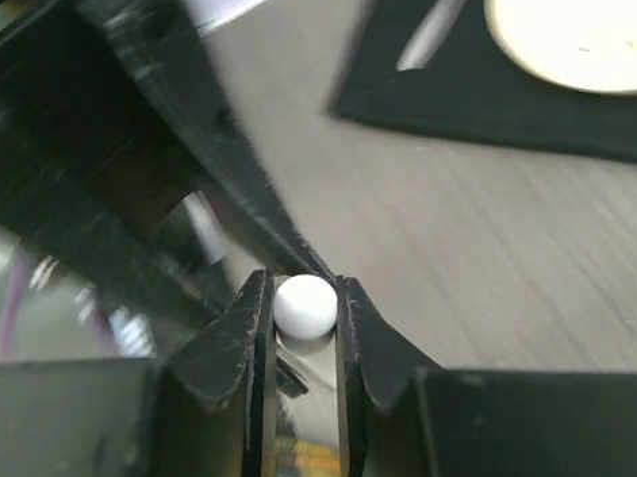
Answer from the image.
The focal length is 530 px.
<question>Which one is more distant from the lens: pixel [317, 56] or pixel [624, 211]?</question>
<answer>pixel [317, 56]</answer>
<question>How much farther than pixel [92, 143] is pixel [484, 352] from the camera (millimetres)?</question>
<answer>287</answer>
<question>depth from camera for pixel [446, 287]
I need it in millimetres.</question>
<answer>444</answer>
